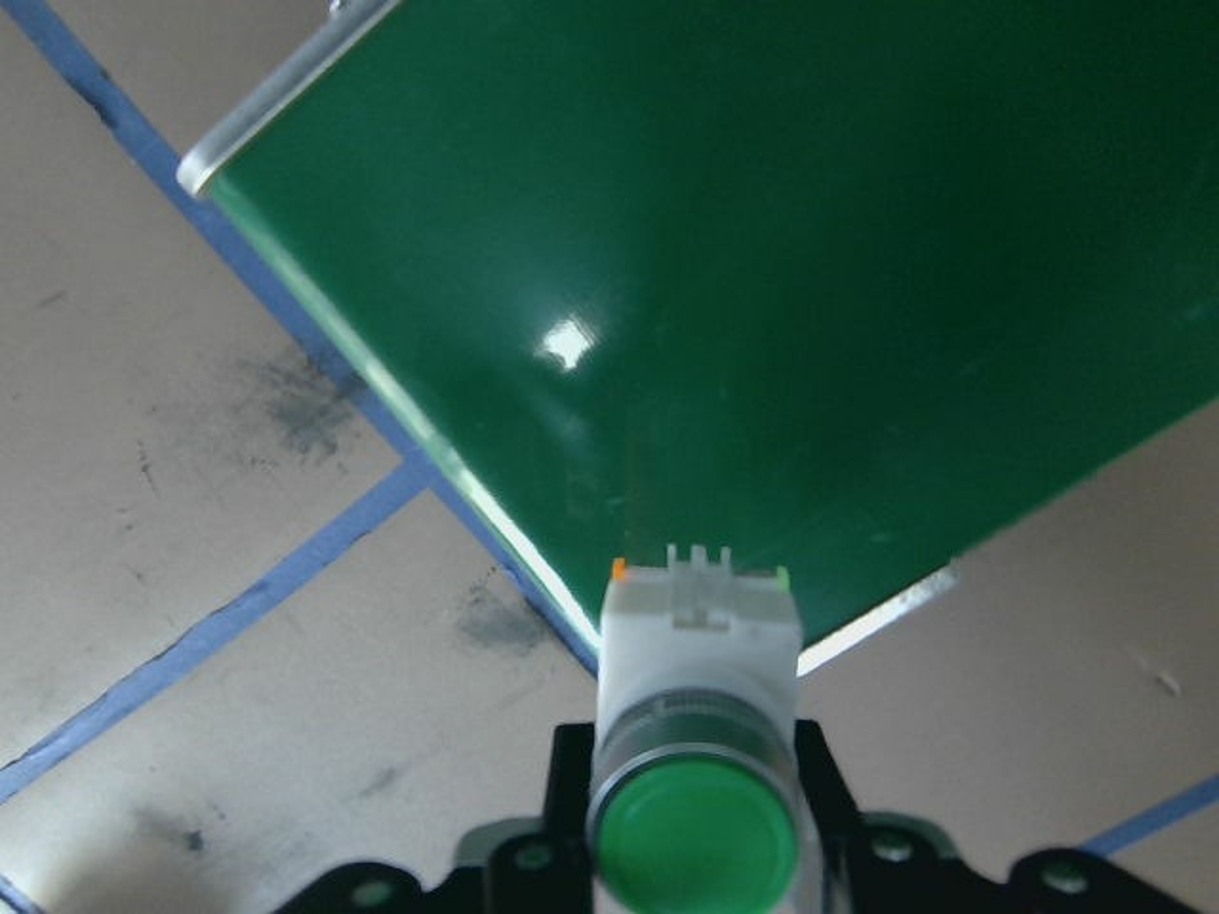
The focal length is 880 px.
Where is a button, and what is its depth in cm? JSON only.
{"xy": [696, 764], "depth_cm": 10.5}
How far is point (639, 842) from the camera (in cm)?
10.7
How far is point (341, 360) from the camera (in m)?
0.252
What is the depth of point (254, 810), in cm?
30.7
